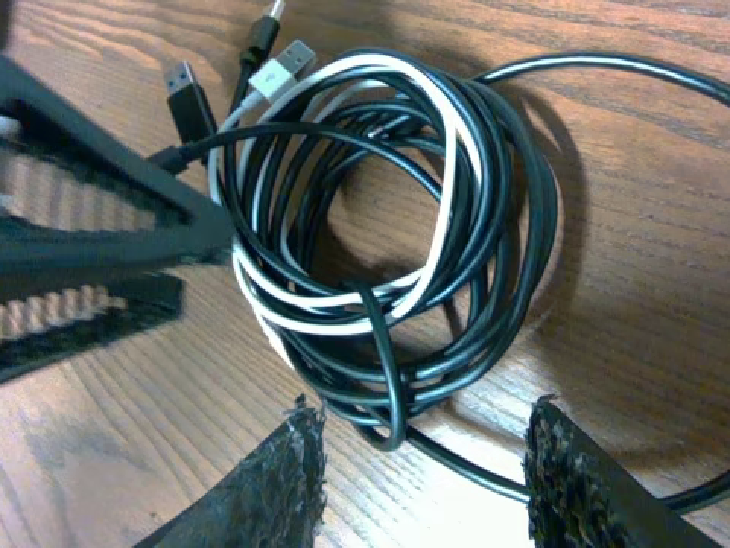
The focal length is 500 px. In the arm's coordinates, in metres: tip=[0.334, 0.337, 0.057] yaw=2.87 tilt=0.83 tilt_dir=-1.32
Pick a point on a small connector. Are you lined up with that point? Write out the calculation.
Small connector: pixel (272, 81)
Where the gripper would land if lowered straight down: (517, 436)
Error right in the image: about -0.075 m
Error up in the image: about 0.125 m
Image right, in the arm's axes = (cos(yaw), sin(yaw)) = (cos(2.87), sin(2.87)) = (-0.963, 0.268)
Image up, in the arm's axes = (-sin(yaw), cos(yaw)) = (-0.268, -0.963)
Move = error right * image right + error up * image up = -0.075 * (-0.963, 0.268) + 0.125 * (-0.268, -0.963) = (0.039, -0.140) m
Target = tip + move = (0.334, 0.337) + (0.039, -0.140) = (0.373, 0.197) m
Length of the move = sqrt(0.039^2 + (-0.140)^2) = 0.145 m
Lined up (within 0.02 m)? 0.145 >= 0.02, so no
